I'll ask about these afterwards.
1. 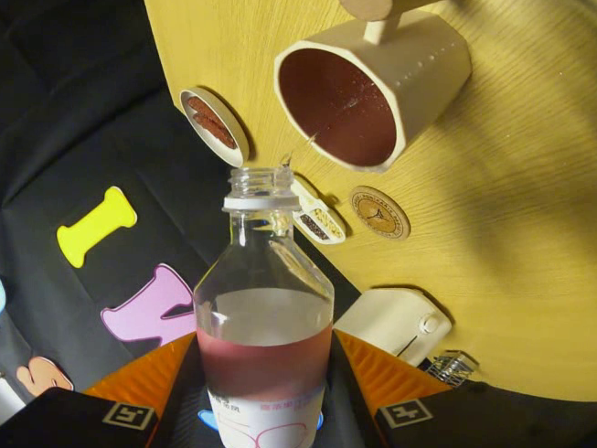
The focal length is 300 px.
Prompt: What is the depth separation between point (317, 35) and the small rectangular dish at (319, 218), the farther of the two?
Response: Around 17.2 inches.

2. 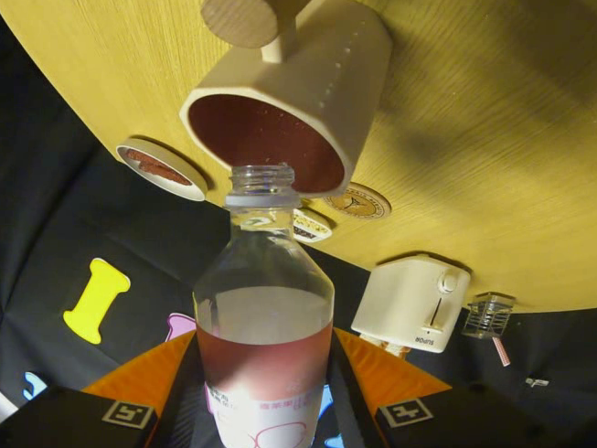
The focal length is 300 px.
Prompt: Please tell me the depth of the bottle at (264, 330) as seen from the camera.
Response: Around 4.0 inches.

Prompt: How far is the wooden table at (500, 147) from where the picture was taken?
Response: Around 7.5 inches.

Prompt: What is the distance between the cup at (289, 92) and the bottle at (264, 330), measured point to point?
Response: Around 3.8 inches.

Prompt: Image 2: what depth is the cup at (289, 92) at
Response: Around 3.6 inches.

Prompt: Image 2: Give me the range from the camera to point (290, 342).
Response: Around 4.1 inches.

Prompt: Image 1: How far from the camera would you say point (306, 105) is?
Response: Around 6.7 inches.

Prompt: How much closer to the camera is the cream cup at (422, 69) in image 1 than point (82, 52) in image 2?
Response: 5.8 inches.

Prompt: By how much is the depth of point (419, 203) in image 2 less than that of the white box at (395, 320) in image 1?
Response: 3.9 inches.

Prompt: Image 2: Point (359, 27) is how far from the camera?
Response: Around 4.6 inches.

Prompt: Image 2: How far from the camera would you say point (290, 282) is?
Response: Around 4.3 inches.

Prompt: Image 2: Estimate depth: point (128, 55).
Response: Around 9.8 inches.

